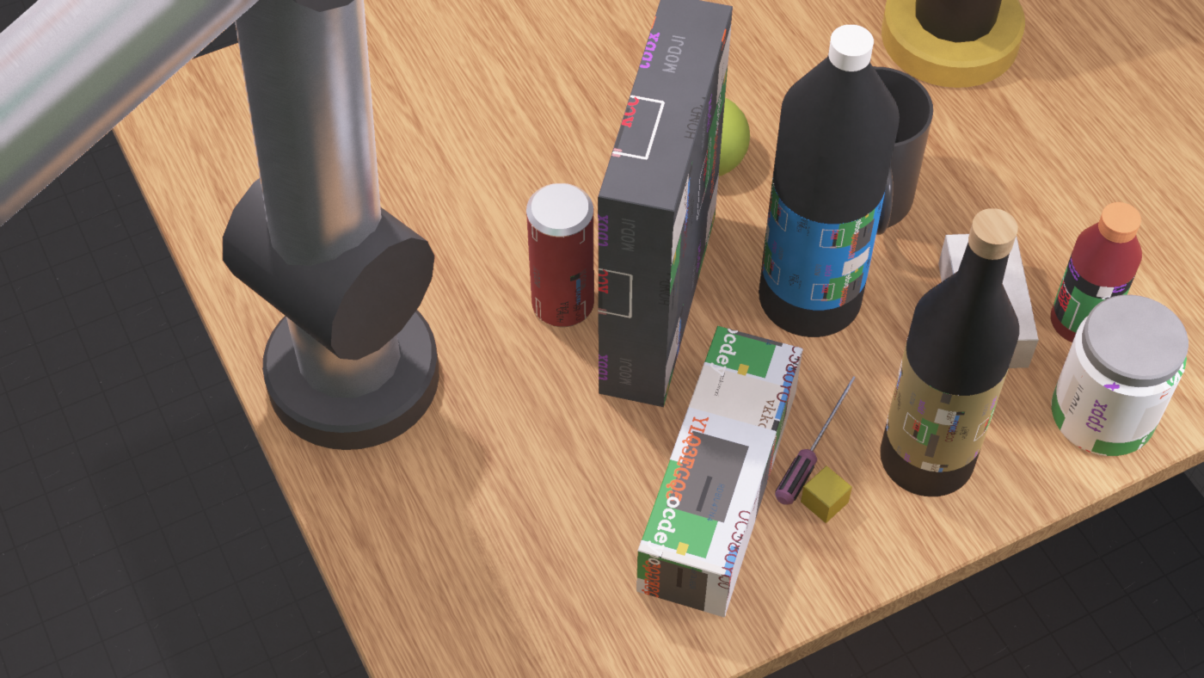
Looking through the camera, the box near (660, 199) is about 1.26 m away.
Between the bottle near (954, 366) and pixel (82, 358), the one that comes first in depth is the bottle near (954, 366).
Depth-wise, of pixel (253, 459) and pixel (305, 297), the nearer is pixel (305, 297).
